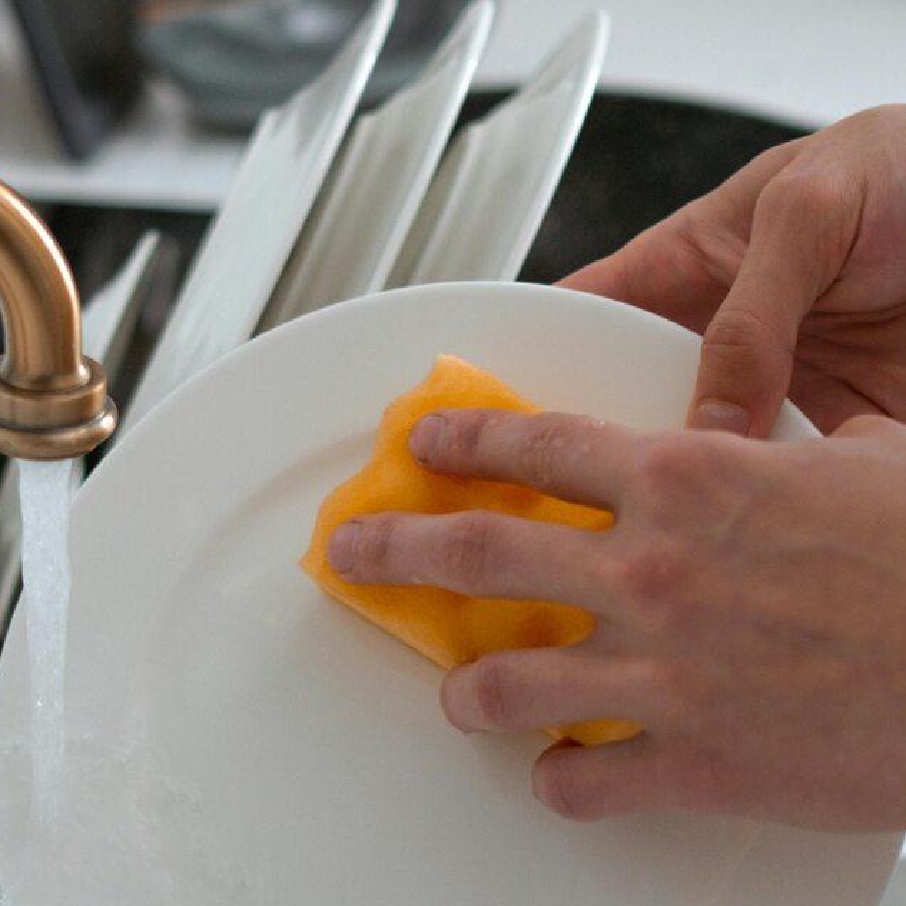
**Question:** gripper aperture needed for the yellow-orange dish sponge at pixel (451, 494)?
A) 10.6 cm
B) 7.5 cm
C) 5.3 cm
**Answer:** B)

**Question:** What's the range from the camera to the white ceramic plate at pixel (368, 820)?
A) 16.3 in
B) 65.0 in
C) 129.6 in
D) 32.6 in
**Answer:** D)

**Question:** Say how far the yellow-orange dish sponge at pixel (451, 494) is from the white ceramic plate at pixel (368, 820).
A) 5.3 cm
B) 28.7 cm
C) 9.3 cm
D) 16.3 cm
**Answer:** C)

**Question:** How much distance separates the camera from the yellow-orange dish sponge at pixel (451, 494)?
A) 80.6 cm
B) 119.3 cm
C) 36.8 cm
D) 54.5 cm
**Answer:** A)

